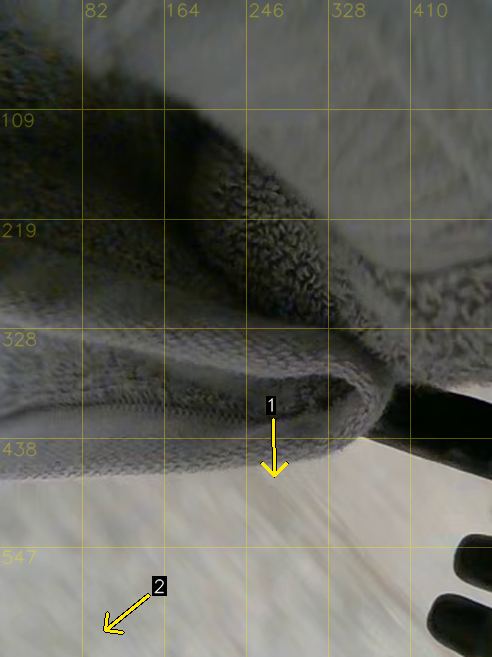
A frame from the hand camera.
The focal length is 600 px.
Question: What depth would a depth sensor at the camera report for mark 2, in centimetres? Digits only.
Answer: 48.6

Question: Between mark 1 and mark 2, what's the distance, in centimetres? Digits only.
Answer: 20.5

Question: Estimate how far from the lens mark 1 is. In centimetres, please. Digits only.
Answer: 58.5

